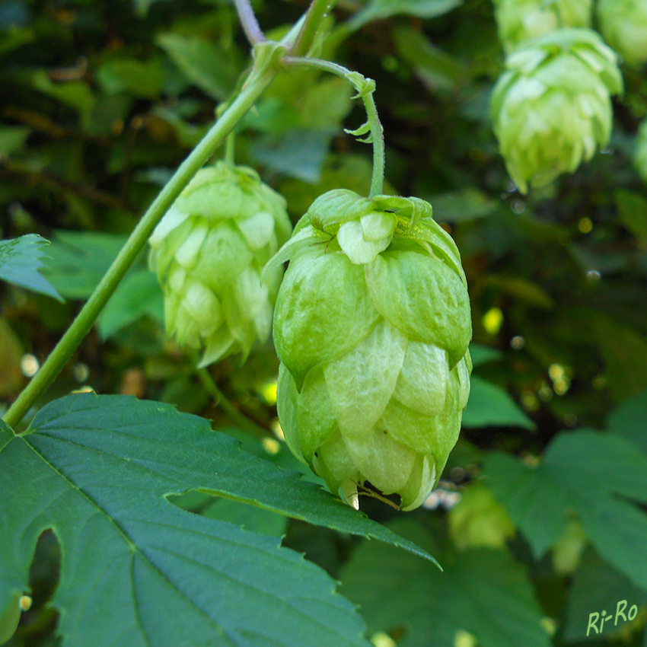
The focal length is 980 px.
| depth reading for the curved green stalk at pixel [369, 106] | 0.11 metres |
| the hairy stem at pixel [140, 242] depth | 0.12 metres |
